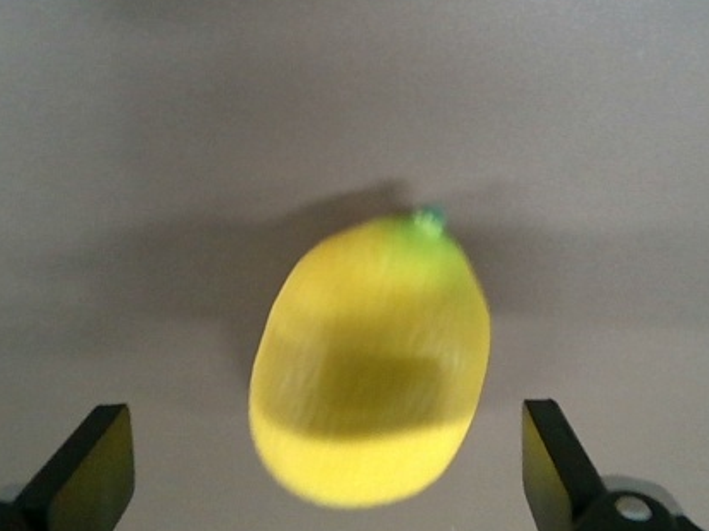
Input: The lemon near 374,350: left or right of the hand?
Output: right
